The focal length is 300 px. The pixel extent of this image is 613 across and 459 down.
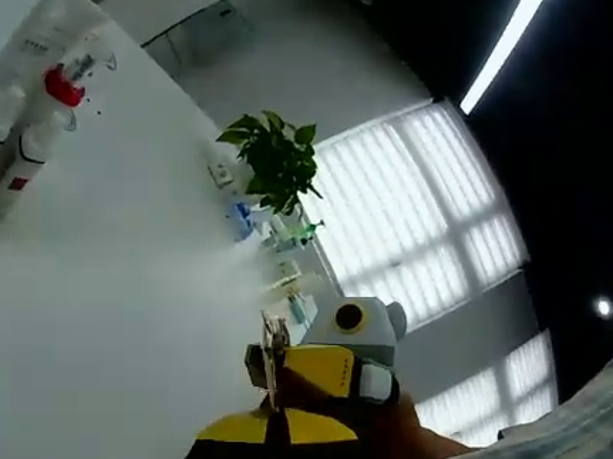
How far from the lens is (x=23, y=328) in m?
0.15

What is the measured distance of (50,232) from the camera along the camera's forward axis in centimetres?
22.4

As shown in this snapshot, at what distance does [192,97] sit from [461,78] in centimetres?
256.5

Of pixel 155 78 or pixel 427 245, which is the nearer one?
pixel 155 78

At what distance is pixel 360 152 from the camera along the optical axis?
248.3cm

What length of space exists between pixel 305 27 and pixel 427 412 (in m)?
3.85

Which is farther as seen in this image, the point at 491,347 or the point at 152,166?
the point at 491,347

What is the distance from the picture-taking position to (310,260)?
7.734 ft

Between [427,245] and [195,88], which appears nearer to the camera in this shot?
[427,245]

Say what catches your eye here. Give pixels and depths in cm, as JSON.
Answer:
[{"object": "skincare bottles", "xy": [33, 151], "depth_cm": 14.6}, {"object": "potted plant", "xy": [273, 162], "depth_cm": 93.6}, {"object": "desk", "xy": [90, 340], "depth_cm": 21.6}, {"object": "red cap", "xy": [63, 85], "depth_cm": 15.2}]

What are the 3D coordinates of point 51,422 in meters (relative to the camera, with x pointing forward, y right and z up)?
(0.127, -0.190, -0.139)

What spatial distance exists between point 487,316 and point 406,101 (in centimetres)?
202.1

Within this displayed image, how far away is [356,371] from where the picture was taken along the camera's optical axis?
14.7 cm

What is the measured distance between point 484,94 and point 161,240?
2.30 meters

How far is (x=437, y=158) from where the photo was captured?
2.42 m

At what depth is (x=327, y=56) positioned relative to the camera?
8.365 ft

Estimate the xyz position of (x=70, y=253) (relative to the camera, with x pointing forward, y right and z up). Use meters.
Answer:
(0.242, -0.244, -0.017)

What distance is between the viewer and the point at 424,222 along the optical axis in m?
2.36
